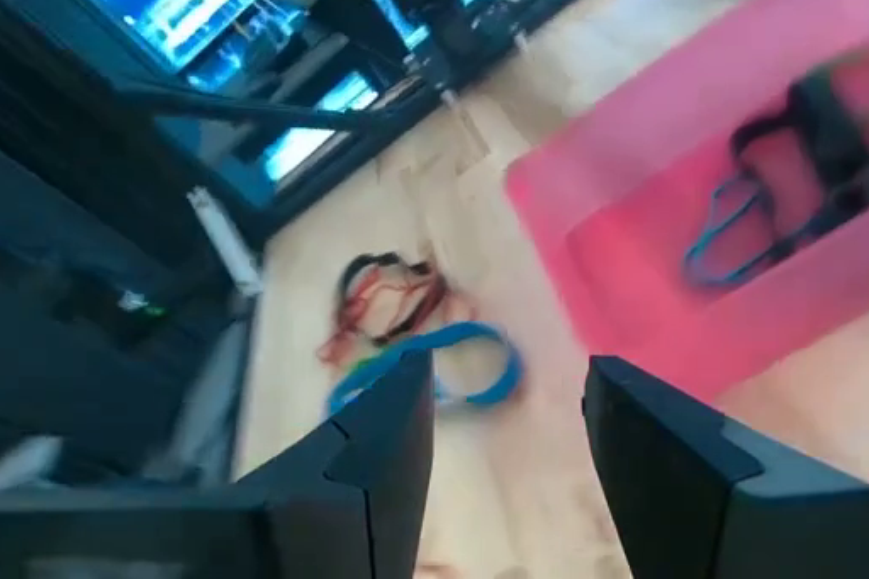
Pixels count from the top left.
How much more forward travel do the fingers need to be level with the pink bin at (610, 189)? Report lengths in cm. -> 28.8
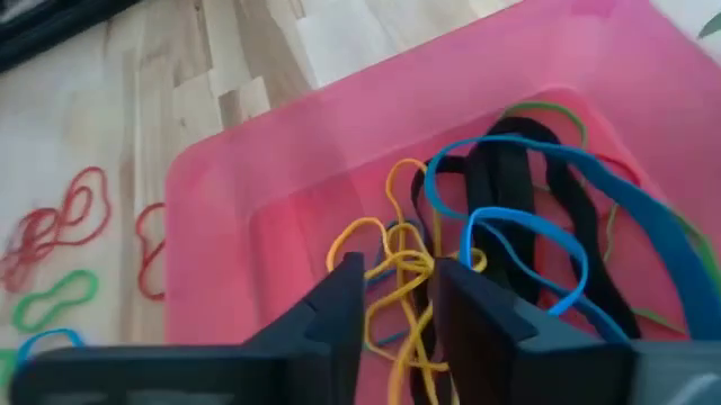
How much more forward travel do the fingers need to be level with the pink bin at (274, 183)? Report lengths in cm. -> 13.9
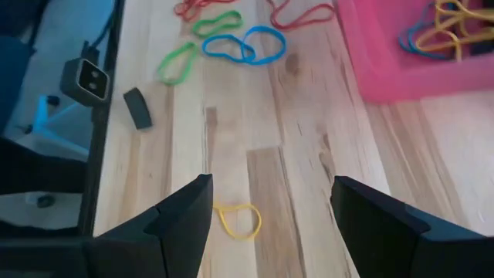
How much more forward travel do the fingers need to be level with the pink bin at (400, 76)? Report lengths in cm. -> 11.4
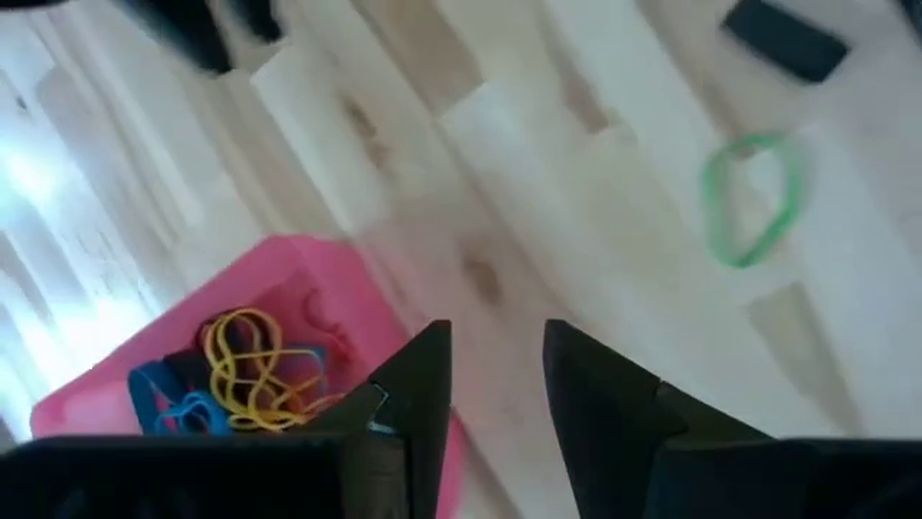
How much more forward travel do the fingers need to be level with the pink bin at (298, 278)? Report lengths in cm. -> 20.0
